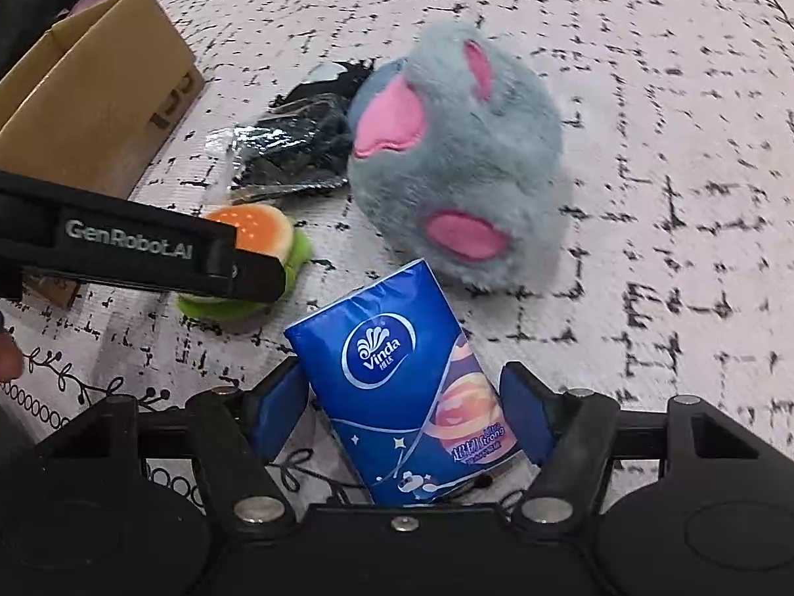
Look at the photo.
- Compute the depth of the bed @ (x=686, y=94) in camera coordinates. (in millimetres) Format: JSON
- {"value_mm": 229}
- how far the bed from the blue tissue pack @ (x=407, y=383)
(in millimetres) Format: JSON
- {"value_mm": 220}
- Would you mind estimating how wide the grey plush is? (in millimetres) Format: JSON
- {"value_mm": 81}
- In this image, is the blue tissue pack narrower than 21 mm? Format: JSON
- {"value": false}
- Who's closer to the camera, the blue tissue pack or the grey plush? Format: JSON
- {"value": "blue tissue pack"}
